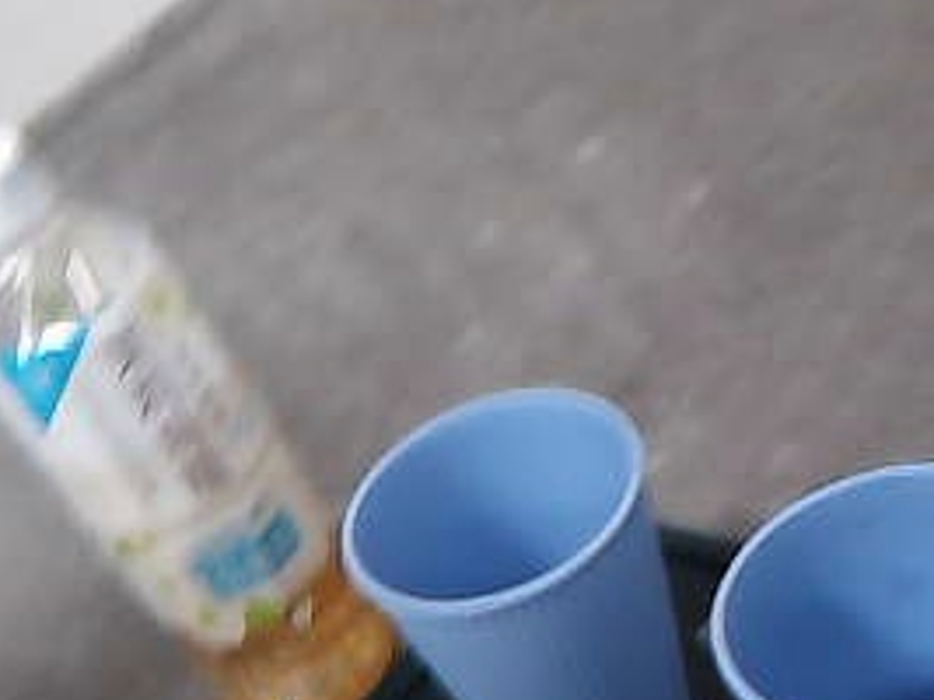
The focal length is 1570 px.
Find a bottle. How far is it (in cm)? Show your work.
Position in the image: (82, 337)
Opposite edges: (61, 489), (236, 367)
Size in the image = √((236 − 61)² + (489 − 367)²) = 213 px
Physical size ≈ 6.0 cm
Depth = focal length × physical size / size in the image = 1570 × 6.0 / 213 = 44.2 cm
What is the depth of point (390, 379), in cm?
65.0
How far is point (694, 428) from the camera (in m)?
0.572
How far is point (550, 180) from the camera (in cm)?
71.9
